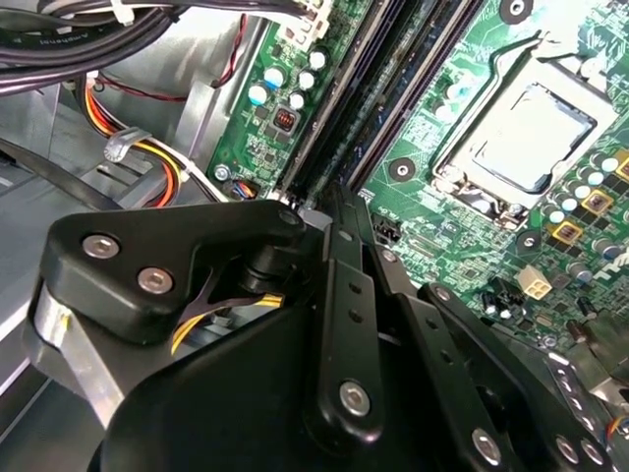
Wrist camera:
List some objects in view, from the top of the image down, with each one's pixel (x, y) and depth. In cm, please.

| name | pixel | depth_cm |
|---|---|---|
| white plastic connector | [302, 33] | 13.5 |
| cylindrical capacitor | [317, 59] | 14.9 |
| cylindrical capacitor | [274, 77] | 15.8 |
| cylindrical capacitor | [306, 80] | 15.4 |
| cylindrical capacitor | [297, 101] | 15.9 |
| metal CPU socket | [536, 116] | 16.0 |
| green motherboard | [267, 125] | 17.5 |
| cylindrical capacitor | [607, 163] | 16.4 |
| cylindrical capacitor | [593, 177] | 16.8 |
| cylindrical capacitor | [580, 190] | 17.2 |
| cylindrical capacitor | [567, 203] | 17.5 |
| cylindrical capacitor | [556, 215] | 17.9 |
| green motherboard | [443, 240] | 19.9 |
| cylindrical capacitor | [606, 248] | 18.6 |
| cylindrical capacitor | [580, 271] | 19.2 |
| white plastic connector | [532, 281] | 19.3 |
| cylindrical capacitor | [488, 302] | 20.7 |
| cylindrical capacitor | [585, 305] | 20.4 |
| cylindrical capacitor | [576, 330] | 21.2 |

